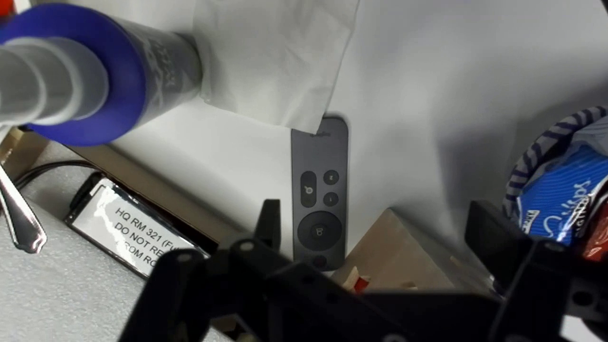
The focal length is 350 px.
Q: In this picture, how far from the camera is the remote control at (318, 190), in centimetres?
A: 29.1 centimetres
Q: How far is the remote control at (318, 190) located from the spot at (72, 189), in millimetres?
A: 186 millimetres
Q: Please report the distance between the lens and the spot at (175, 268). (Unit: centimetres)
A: 10.2 centimetres
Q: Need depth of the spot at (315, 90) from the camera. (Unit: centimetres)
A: 26.7 centimetres
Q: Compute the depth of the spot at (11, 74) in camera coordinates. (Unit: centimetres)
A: 8.5 centimetres
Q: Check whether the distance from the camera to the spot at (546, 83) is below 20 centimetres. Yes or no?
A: no
